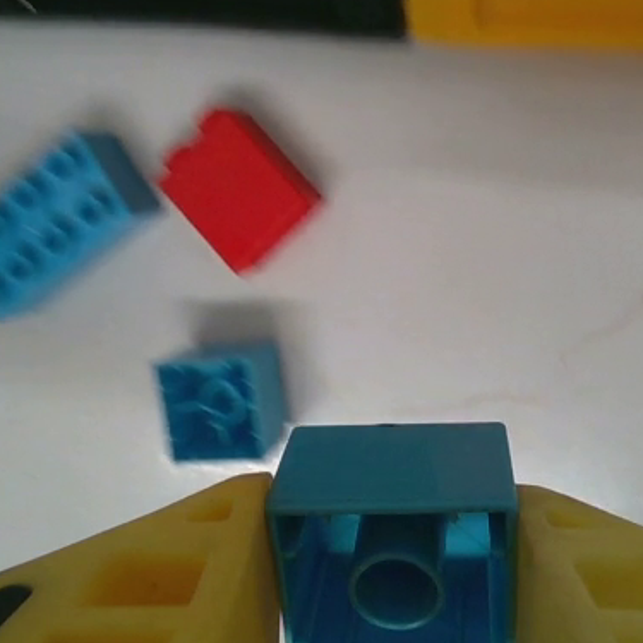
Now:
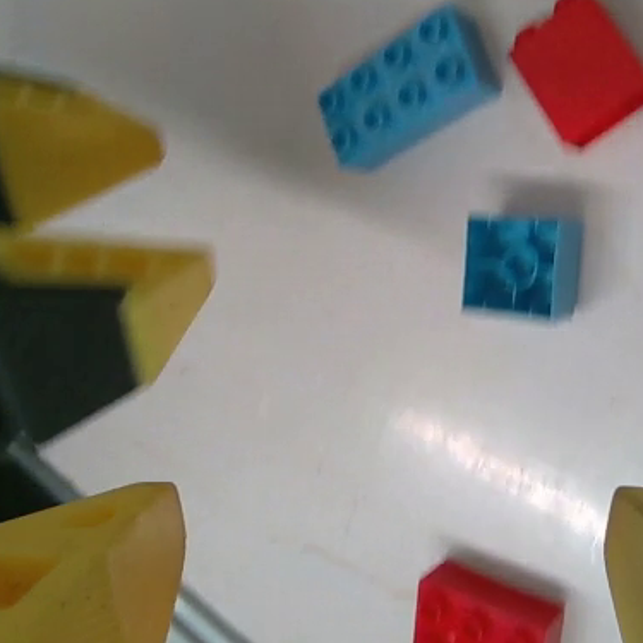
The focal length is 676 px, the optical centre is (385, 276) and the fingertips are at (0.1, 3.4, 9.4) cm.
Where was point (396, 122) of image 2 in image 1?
[48, 266]
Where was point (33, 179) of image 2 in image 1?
out of view
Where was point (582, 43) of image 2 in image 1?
[234, 165]
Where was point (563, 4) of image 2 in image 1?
[207, 126]
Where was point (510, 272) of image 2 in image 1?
[216, 409]
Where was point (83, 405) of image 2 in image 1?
out of view
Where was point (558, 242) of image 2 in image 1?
[253, 376]
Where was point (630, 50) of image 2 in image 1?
[283, 171]
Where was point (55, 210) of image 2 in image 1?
out of view
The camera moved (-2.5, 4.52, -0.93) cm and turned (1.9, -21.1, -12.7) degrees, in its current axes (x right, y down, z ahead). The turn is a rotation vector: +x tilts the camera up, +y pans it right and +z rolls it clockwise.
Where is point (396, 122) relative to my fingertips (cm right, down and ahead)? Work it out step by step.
In image 1: (48, 266)
Lens distortion: small
Corrected for the turn = (48, 266) rotated by (-1.9, 21.1, 12.7) degrees = (326, 248)
Parallax in y = 248 - 122 = 126 px
Pixels from centre = 248 - 276 = -28 px
Depth = (focal length * move down - pixels from centre * move ahead) / parallax = (676 * 4.52 - (-28) * (-0.93)) / 126 = (3055.52 - 26.04) / 126 = 3029.48 / 126 = 24.0 cm
Right of the camera = (x - centre x) * depth / focal length = (396 - 385) * 24.0 / 676 = 0.4 cm
Down from the camera = (y - centre y) * depth / focal length = (122 - 276) * 24.0 / 676 = -5.5 cm
Offset = (right, down, depth) - fingertips = (0.4, -5.5, 24.0) - (0.1, 3.4, 9.4) = (0.3, -8.9, 14.6) cm
Between the fingers? no
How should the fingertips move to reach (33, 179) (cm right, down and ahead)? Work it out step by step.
In image 1: out of view, so can't triangulate
Depth by eye: about 23.8 cm
Right of the camera = (x - centre x) * depth / focal length = (33 - 385) * 23.8 / 676 = -12.4 cm
Down from the camera = (y - centre y) * depth / focal length = (179 - 276) * 23.8 / 676 = -3.4 cm
Offset = (right, down, depth) - fingertips = (-12.4, -3.4, 23.8) - (0.1, 3.4, 9.4) = (-12.5, -6.8, 14.4) cm
Between the fingers? no
